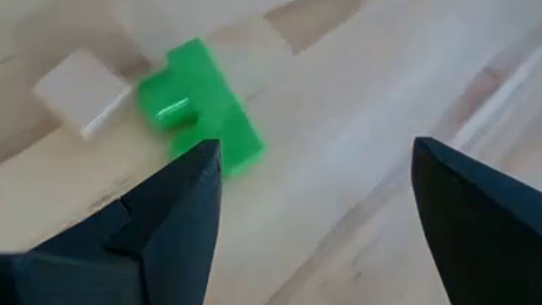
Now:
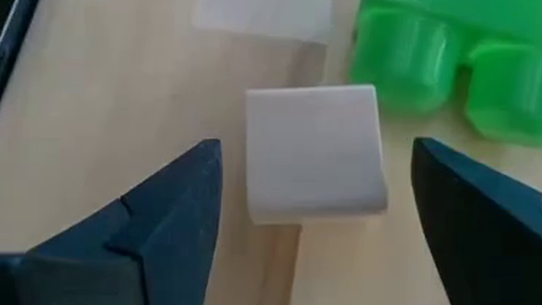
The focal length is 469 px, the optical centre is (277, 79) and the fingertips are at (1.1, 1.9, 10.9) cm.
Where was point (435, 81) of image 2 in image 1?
[160, 117]
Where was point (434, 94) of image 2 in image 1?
[157, 122]
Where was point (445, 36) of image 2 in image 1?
[184, 103]
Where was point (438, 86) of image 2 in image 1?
[161, 120]
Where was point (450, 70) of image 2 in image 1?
[176, 117]
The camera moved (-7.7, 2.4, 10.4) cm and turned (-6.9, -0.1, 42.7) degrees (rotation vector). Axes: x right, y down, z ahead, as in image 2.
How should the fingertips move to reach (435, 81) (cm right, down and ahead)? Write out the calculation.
In image 1: (160, 117)
Lens distortion: small
Corrected for the turn = (160, 117) rotated by (6.9, 0.1, -42.7) degrees = (198, 134)
Disparity in x = 198 - 435 = -237 px
Pixels from centre = 198 - 277 = -79 px
Depth = (focal length · move right - pixels from centre · move ahead) / disparity = (469 · (-7.7) - (-79) · 10.4) / (-237) = (-3611.3 - (-821.6)) / (-237) = -2789.7 / (-237) = 11.8 cm
Right of the camera = (x - centre x) · depth / focal length = (435 - 277) · 11.8 / 469 = 4.0 cm
Down from the camera = (y - centre y) · depth / focal length = (81 - 79) · 11.8 / 469 = 0.1 cm
Offset = (right, down, depth) - fingertips = (4.0, 0.1, 11.8) - (1.1, 1.9, 10.9) = (2.9, -1.8, 0.9) cm
If I closed now, would that point be between the fingertips? maybe
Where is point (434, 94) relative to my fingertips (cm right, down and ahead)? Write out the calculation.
In image 1: (157, 122)
Lens distortion: small
Corrected for the turn = (157, 122) rotated by (6.9, 0.1, -42.7) degrees = (200, 139)
Disparity in x = 200 - 434 = -234 px
Pixels from centre = 200 - 277 = -77 px
Depth = (focal length · move right - pixels from centre · move ahead) / disparity = (469 · (-7.7) - (-77) · 10.4) / (-234) = (-3611.3 - (-800.8)) / (-234) = -2810.5 / (-234) = 12.0 cm
Right of the camera = (x - centre x) · depth / focal length = (434 - 277) · 12.0 / 469 = 4.0 cm
Down from the camera = (y - centre y) · depth / focal length = (94 - 79) · 12.0 / 469 = 0.4 cm
Offset = (right, down, depth) - fingertips = (4.0, 0.4, 12.0) - (1.1, 1.9, 10.9) = (2.9, -1.5, 1.1) cm
If I closed now, would that point be between the fingertips? no
